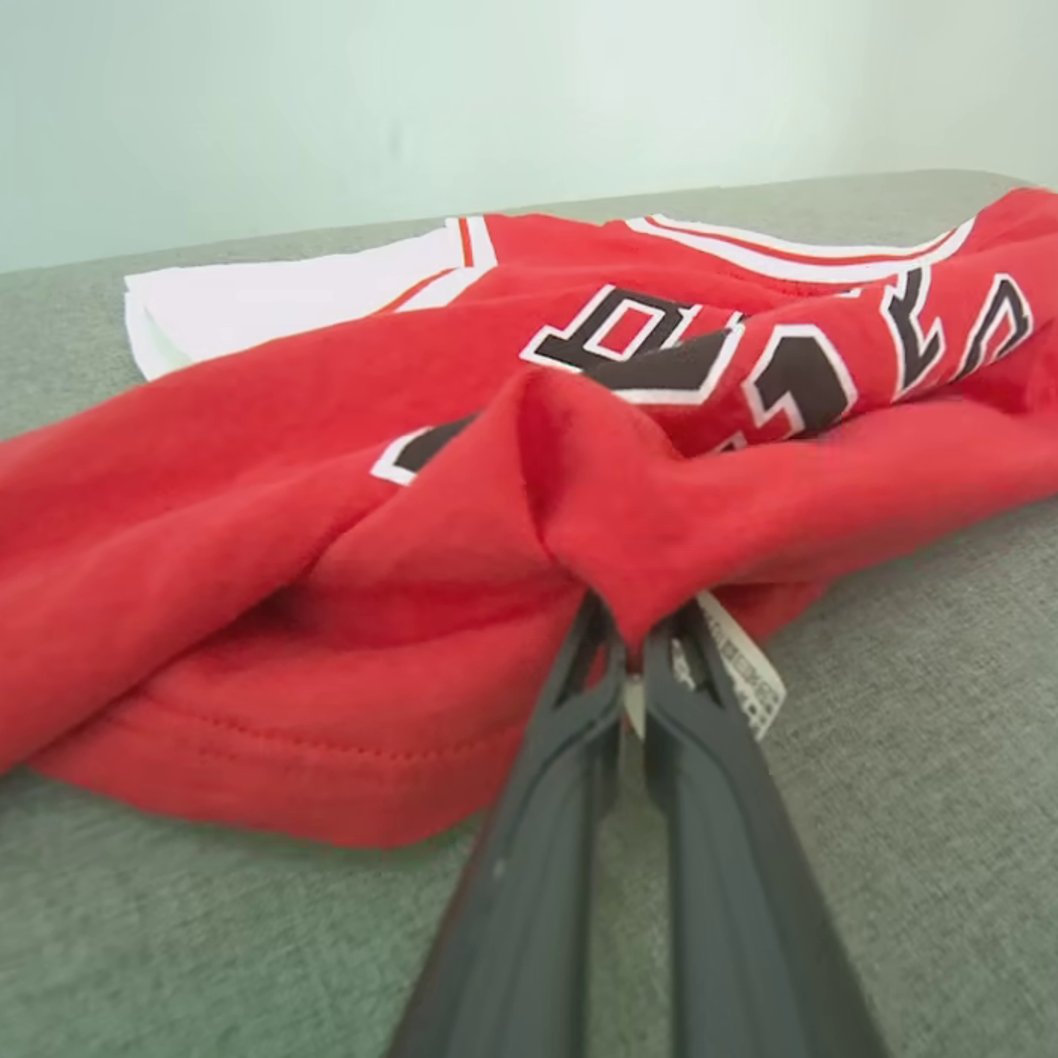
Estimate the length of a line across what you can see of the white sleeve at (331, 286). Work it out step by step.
Actual span ≈ 11.8 cm
Edge pixels: (127, 330), (473, 257)
Span in the image = √((473 - 127)² + (330 - 257)²) = 354 px
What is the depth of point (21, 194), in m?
0.385
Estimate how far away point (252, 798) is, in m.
0.114
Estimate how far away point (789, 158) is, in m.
0.629
